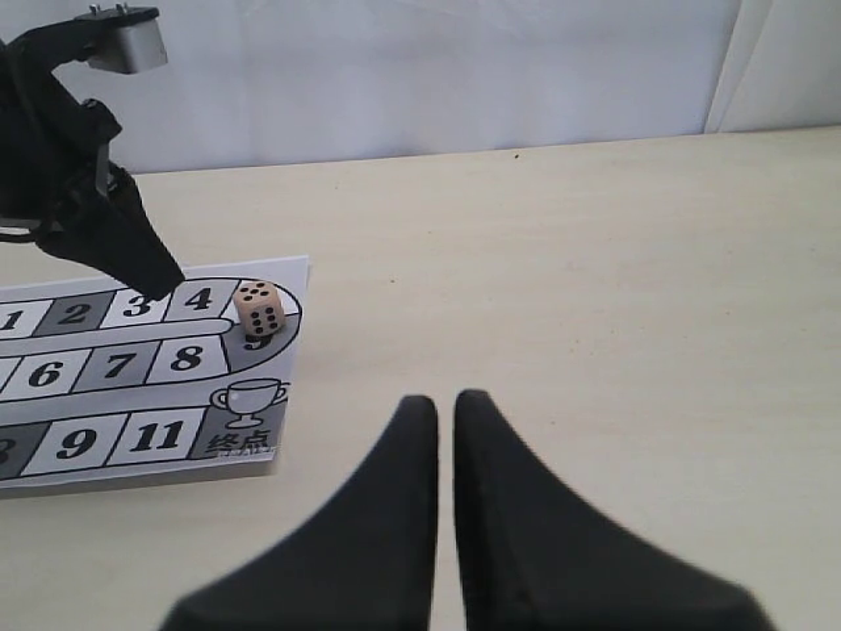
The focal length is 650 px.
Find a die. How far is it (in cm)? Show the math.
Location: (260, 314)
Opposite edges: (251, 281), (267, 334)
Apparent size = sqrt((267 - 251)^2 + (334 - 281)^2) = 55 px
True size ≈ 3.9 cm
Distance from the camera = focal length * true size / apparent size = 650 * 3.9 / 55 = 46.1 cm
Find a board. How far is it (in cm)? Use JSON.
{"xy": [124, 384], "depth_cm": 41.5}
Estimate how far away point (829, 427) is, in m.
0.35
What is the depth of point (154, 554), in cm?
31.4
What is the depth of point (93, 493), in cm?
34.6
